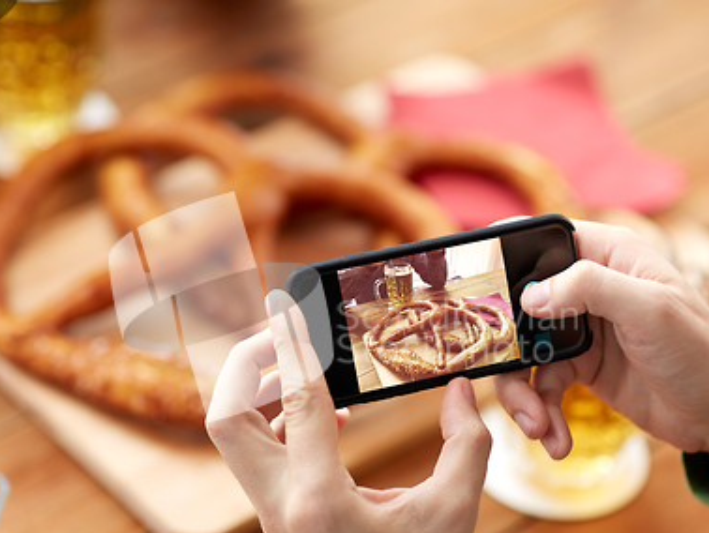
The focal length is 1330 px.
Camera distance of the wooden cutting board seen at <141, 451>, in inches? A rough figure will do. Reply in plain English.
Along the camera's viewing axis, the wooden cutting board seen at <141, 451> is 28in out.
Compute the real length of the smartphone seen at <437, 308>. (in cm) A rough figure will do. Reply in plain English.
The length of the smartphone seen at <437, 308> is about 12cm.
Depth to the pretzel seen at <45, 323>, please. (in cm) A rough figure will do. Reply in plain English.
The range from the camera to the pretzel seen at <45, 323> is 74cm.
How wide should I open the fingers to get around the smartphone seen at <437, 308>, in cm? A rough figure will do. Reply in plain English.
To grasp the smartphone seen at <437, 308>, the gripper must open about 6cm.
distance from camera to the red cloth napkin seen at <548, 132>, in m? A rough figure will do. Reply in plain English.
In this image, the depth of the red cloth napkin seen at <548, 132> is roughly 0.87m.
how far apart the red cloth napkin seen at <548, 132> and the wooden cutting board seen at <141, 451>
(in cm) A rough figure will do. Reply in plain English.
The estimated distance from the wooden cutting board seen at <141, 451> to the red cloth napkin seen at <548, 132> is 35cm.
